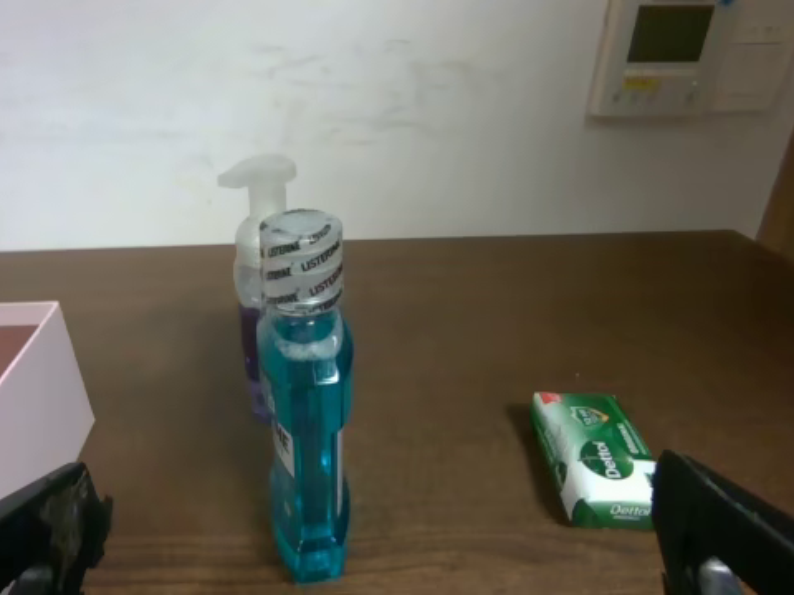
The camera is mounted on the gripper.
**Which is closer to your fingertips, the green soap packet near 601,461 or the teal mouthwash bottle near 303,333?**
teal mouthwash bottle

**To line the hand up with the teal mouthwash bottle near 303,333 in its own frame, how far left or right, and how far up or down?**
left 1.9 cm and down 2.6 cm

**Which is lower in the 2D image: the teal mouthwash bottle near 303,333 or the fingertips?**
the fingertips

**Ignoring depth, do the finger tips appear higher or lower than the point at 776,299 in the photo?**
lower

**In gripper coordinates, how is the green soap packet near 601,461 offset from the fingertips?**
right 13.4 cm, down 13.1 cm and forward 15.5 cm

